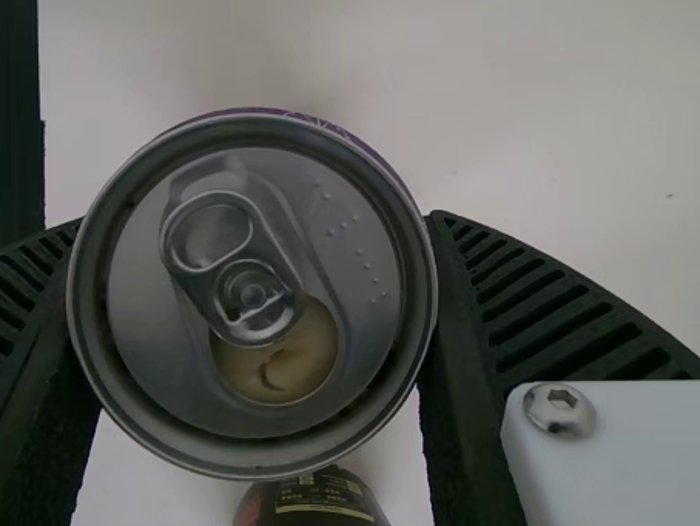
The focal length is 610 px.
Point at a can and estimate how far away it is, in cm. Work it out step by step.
Position in the image: (253, 279)
Edges: (252, 110), (252, 478)
Apparent size = 478 − 110 = 368 px
Actual size ≈ 5.4 cm
Depth = focal length × actual size / apparent size = 610 × 5.4 / 368 = 9.0 cm
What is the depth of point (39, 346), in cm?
8.4
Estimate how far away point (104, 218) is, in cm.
9.0
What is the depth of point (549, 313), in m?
0.086
